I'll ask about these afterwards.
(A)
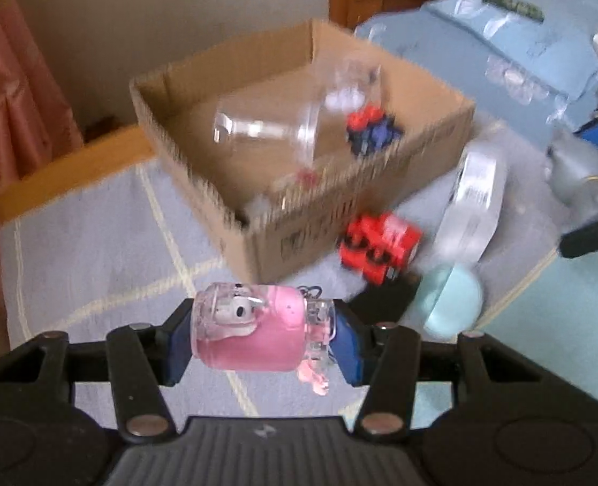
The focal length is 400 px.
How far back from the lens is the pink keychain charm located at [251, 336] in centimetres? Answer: 12.9
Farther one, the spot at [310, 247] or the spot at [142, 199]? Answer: spot at [142, 199]
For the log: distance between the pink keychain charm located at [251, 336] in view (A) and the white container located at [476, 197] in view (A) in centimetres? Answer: 21.7
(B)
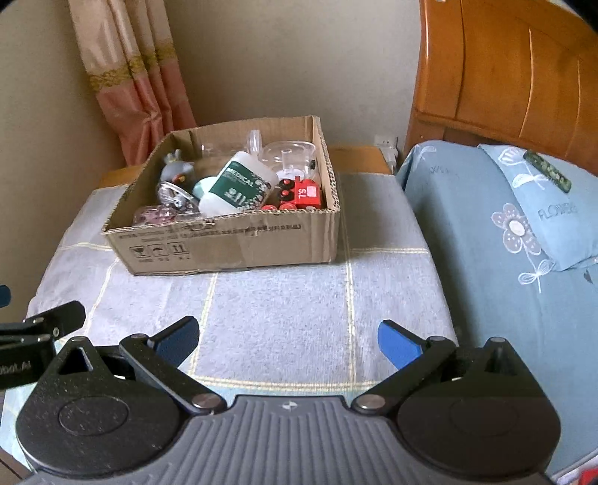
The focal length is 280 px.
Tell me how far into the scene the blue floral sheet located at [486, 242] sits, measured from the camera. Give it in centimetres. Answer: 44.7
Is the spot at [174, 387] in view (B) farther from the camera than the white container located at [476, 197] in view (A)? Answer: no
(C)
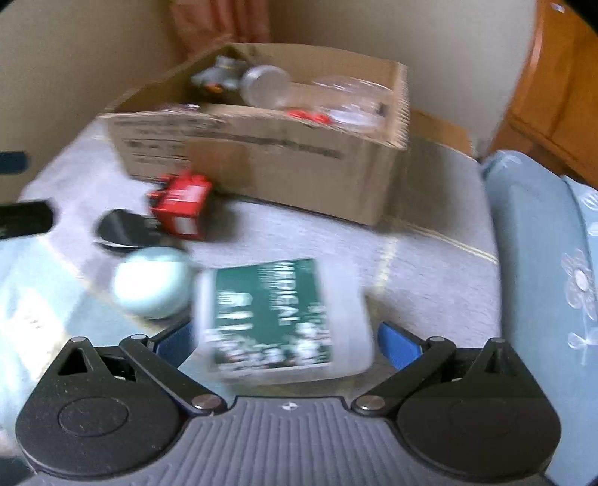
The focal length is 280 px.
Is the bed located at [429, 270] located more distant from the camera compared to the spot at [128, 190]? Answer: no
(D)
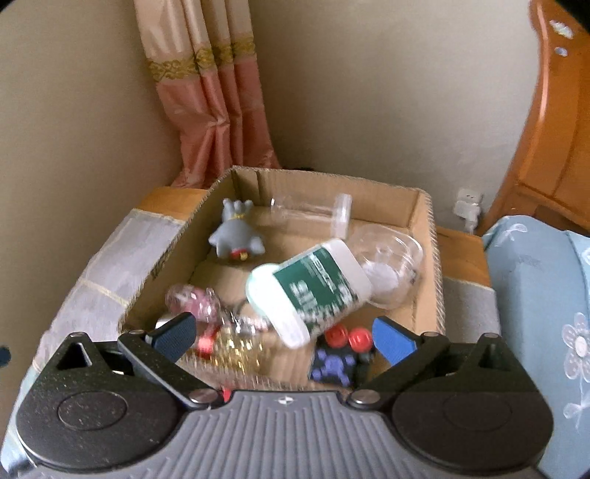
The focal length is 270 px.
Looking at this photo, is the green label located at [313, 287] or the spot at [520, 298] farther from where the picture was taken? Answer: spot at [520, 298]
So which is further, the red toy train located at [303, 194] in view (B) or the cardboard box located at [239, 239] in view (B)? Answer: red toy train
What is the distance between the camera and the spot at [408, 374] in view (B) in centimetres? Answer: 6.7
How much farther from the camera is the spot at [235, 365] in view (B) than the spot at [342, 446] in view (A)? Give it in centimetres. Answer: 18.3
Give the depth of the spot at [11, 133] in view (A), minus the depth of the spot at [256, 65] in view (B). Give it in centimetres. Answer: -24.4
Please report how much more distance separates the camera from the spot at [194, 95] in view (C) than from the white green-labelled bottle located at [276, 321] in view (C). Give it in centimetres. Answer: 18.9
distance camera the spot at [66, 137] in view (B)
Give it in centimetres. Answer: 48.7
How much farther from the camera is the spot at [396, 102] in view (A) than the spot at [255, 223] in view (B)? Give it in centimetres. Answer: 15.3
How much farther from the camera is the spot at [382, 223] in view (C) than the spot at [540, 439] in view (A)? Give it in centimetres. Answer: 16.5
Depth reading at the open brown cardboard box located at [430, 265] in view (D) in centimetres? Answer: 23.2
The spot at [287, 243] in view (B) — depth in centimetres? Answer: 27.5
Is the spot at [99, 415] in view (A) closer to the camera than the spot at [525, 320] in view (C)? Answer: yes
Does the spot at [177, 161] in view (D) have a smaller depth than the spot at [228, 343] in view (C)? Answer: no
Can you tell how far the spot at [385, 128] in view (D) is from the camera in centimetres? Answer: 71.5
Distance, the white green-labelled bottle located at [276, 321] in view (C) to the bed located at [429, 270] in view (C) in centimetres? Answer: 13.8
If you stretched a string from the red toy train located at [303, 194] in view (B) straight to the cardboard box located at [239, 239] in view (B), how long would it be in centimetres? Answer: 9.6
